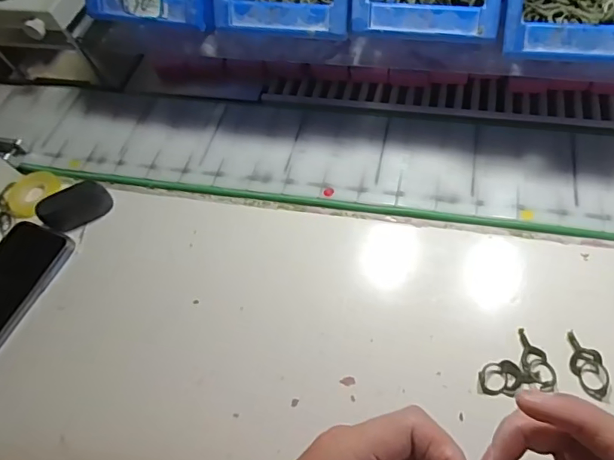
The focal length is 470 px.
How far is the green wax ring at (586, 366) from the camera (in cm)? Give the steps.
Edge pixels: (566, 334), (608, 396)
Real size ≈ 5.8 cm
Apparent size = √((608 − 566)² + (396 − 334)²) = 75 px
Distance = focal length × real size ÷ apparent size = 470 × 5.8 ÷ 75 = 36.3 cm
